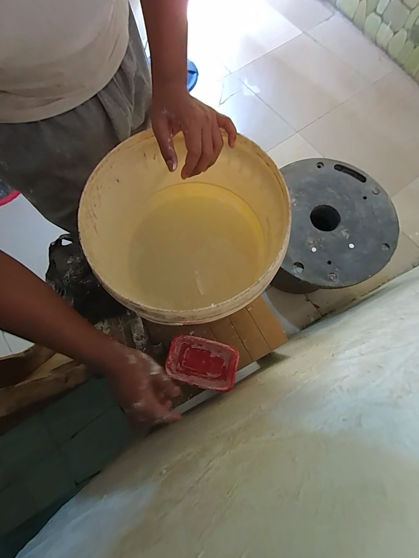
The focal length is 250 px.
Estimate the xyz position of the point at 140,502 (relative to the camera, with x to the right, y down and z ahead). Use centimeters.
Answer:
(-7.6, 24.7, 27.3)

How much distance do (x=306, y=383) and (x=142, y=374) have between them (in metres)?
0.249

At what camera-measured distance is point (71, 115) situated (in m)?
0.426

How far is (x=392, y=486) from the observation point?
0.132 meters

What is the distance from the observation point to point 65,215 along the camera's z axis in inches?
21.85

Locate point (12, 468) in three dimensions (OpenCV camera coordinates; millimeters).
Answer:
(-774, 744, 970)

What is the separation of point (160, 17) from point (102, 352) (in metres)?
0.463

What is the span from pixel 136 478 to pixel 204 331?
0.357 m

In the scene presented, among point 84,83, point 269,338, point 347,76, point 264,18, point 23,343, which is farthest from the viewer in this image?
point 264,18

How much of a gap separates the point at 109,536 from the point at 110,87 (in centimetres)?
63.2

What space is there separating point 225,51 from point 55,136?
1.909m

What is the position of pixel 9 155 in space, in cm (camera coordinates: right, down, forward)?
(-35.0, -21.7, 43.2)

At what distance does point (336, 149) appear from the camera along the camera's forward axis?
5.568 feet

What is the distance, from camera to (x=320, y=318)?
1.106 meters

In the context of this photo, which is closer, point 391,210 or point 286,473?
point 286,473

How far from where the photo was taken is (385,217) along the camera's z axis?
862 millimetres

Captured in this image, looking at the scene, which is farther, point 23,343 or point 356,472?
point 23,343

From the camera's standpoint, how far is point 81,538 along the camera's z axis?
0.848ft

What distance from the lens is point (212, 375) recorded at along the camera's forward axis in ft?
2.046

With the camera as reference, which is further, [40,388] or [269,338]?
[269,338]

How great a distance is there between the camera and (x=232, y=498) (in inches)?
7.72

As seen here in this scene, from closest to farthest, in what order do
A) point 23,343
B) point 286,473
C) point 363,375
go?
point 286,473, point 363,375, point 23,343

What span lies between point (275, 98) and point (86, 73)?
169.4 cm
